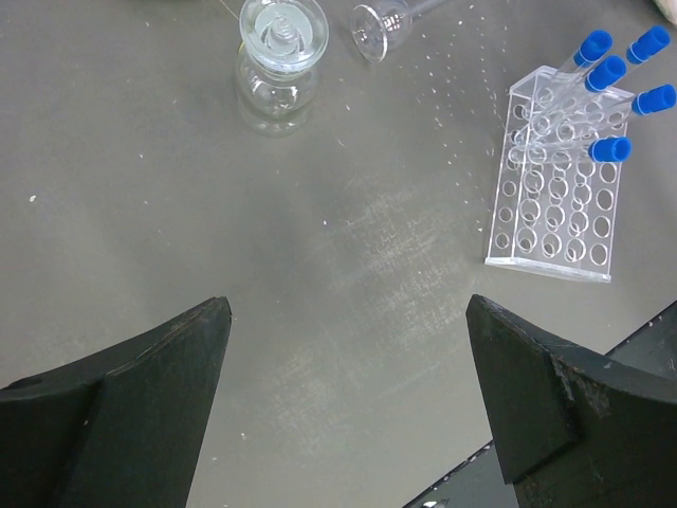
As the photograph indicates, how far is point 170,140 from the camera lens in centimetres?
25.0

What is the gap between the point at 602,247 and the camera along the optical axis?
0.905ft

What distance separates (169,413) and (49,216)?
193mm

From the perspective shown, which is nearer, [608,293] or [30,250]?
[30,250]

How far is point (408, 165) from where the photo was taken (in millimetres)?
282

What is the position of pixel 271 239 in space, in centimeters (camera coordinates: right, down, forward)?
(-4.6, -0.9, 26.1)

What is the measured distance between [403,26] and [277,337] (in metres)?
0.218

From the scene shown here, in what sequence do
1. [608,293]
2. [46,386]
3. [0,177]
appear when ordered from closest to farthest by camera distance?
[46,386], [0,177], [608,293]

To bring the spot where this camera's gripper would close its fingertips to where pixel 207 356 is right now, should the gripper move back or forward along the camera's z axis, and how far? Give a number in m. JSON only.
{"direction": "back", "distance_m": 0.022}

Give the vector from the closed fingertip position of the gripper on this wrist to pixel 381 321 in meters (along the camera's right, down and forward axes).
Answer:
(0.024, 0.025, 0.126)

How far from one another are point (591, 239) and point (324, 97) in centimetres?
20.2

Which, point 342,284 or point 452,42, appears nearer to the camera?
point 342,284

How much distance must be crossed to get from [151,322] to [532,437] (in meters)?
0.218

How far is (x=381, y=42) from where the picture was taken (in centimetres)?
27.1

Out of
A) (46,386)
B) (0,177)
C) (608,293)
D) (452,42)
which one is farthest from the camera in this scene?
(608,293)

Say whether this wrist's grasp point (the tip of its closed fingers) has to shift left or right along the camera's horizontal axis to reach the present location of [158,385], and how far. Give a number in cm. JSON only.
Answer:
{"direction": "left", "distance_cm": 4.4}

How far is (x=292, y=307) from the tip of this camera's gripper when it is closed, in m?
0.119

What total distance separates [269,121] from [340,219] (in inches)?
2.99

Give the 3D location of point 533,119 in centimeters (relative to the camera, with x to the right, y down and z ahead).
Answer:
(12.5, -8.9, 27.0)

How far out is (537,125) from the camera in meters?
0.274

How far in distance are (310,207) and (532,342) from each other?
0.189m

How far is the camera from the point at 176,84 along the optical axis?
9.88 inches

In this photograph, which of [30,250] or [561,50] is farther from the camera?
[561,50]

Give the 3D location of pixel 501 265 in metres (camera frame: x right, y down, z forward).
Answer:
(0.111, 0.007, 0.290)

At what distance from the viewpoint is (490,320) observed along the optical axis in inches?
4.89

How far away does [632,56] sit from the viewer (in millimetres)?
228

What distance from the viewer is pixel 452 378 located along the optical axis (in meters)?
0.285
